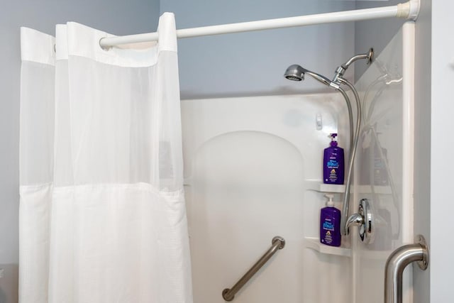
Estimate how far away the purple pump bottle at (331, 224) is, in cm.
127.4
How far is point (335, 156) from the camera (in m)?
1.277
